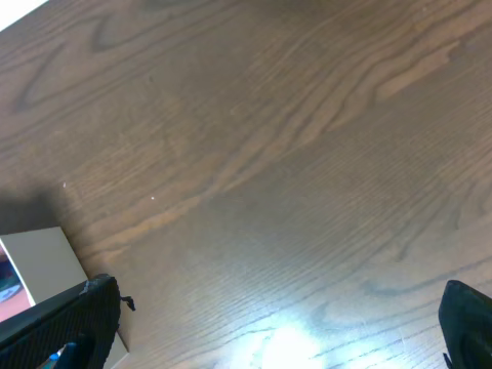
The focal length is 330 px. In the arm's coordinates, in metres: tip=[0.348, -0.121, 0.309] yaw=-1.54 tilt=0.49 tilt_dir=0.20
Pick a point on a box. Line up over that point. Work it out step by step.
Box: at (38, 251)
Spot straight below the gripper: (300, 225)
Error right in the image ≈ -0.302 m
Error up in the image ≈ -0.031 m
Image right, in the arm's axes = (cos(yaw), sin(yaw)) = (cos(-1.54), sin(-1.54)) = (0.031, -1.000)
Image up, in the arm's axes = (-sin(yaw), cos(yaw)) = (1.000, 0.031)
Move = error right × image right + error up × image up = -0.302 × (0.031, -1.000) + (-0.031) × (1.000, 0.031) = (-0.040, 0.301) m
Target = tip + move = (0.348, -0.121) + (-0.040, 0.301) = (0.308, 0.180) m
Distance to move = √((-0.040)² + 0.301²) = 0.304 m
Lined up before the move (within 0.02 m)? 0.304 ≥ 0.02, so no
